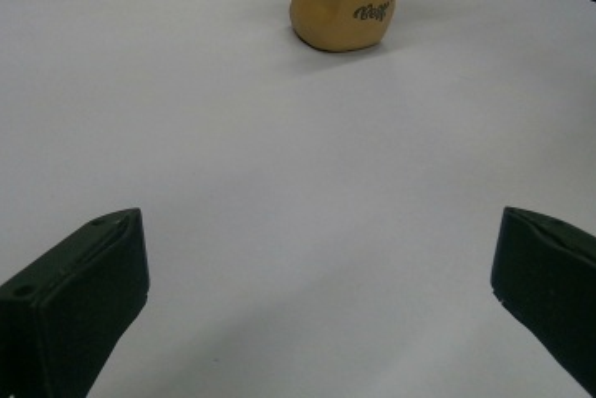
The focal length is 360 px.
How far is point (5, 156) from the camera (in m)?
0.180
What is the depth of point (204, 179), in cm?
18.5
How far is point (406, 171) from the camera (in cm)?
20.7
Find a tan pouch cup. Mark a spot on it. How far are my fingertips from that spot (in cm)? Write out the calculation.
Where the fingertips would meet: pixel (312, 223), depth ≈ 11.4 cm
Tan pouch cup: pixel (341, 25), depth ≈ 27.2 cm
Ahead = object depth - fingertip depth = 27.2 - 11.4 = 15.8 cm
Right of the fingertips ≈ 3.6 cm
Down from the fingertips ≈ -13.9 cm
Straight-line distance = √(ahead² + right² + down²) = √(15.8² + 3.6² + (-13.9)²) = 21.3 cm
